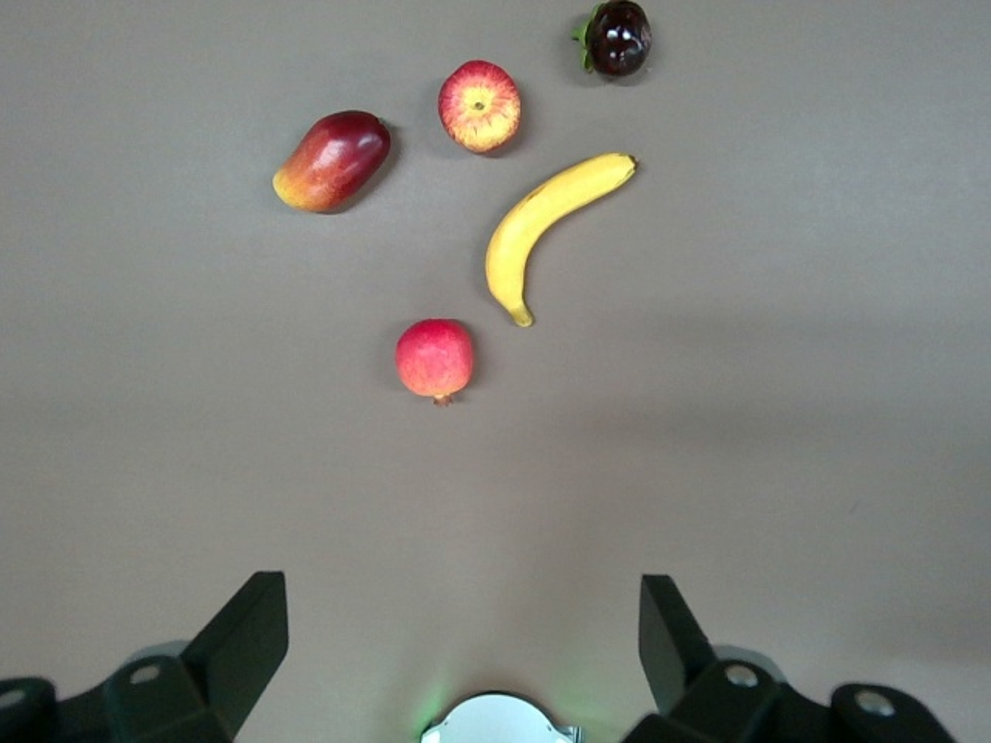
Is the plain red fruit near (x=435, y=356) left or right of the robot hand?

left

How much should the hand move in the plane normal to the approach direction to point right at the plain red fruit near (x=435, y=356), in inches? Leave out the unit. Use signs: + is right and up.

-2.0, 1.8

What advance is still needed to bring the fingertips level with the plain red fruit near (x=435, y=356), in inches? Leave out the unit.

16.3

